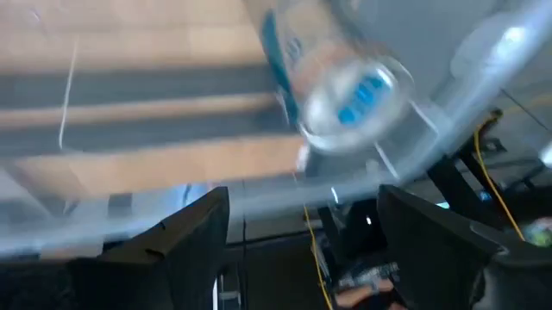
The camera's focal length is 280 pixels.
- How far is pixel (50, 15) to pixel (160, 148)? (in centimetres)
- 14.3 centimetres
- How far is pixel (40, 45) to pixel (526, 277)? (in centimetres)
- 27.3 centimetres
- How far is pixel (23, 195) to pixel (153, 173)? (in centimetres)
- 13.4 centimetres
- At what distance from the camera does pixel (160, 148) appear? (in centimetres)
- 29.4 centimetres
